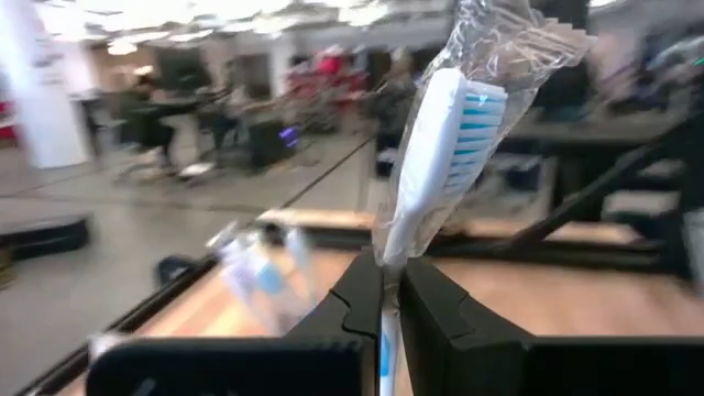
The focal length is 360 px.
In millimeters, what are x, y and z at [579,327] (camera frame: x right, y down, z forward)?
(299, 168, 471)

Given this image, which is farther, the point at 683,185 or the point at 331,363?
the point at 683,185

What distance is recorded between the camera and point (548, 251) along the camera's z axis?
62.5cm

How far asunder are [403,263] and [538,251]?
0.62m

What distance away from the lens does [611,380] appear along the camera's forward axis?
3.6cm

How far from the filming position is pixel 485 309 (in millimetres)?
69

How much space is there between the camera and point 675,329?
0.46 meters

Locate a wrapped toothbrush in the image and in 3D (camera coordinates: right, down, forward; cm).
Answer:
(444,154), at (2.1, -1.1, 8.4)

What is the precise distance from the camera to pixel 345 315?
0.07m

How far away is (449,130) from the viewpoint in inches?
3.21

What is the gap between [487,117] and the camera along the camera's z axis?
85mm

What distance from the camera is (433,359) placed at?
0.07 m

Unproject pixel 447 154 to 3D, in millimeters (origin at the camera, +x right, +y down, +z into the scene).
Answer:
(22, -11, 84)

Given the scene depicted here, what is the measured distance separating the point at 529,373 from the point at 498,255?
64.8 centimetres

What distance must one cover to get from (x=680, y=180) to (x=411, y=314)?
60.2cm

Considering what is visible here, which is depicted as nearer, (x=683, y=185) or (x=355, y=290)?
(x=355, y=290)

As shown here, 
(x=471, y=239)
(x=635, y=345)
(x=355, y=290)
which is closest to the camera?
(x=635, y=345)

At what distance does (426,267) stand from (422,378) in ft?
0.09
